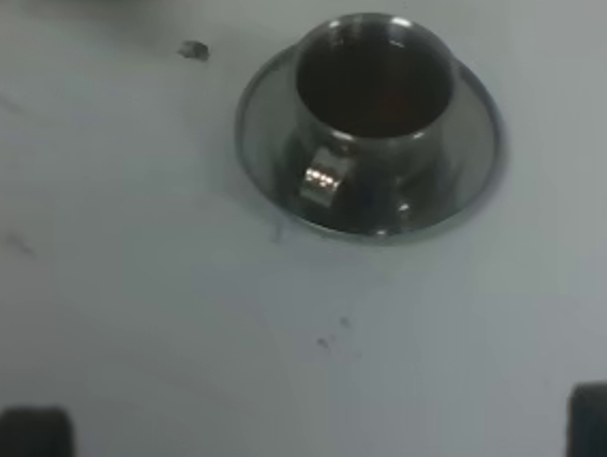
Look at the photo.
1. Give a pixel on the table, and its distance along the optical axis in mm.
x=215, y=335, 417mm
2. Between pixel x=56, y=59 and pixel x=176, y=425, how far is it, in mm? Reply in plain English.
Looks like 163mm.
